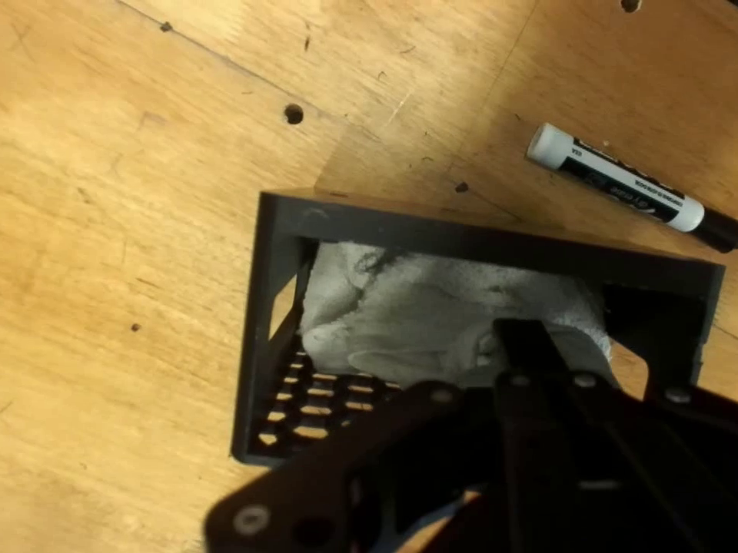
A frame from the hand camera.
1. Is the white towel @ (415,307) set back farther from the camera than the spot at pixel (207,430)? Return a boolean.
false
